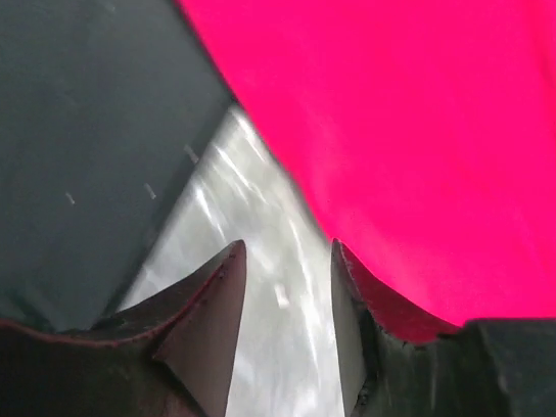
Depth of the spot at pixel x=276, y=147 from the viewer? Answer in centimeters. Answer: 19.8 cm
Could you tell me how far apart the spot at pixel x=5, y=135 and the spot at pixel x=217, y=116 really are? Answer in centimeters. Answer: 9.2 cm
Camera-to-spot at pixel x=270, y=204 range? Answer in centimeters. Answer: 21.0 cm
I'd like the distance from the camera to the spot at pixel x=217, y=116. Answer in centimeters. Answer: 19.1 cm
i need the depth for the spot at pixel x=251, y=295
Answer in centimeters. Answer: 22.7 cm
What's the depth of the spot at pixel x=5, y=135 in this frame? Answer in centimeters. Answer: 18.0 cm
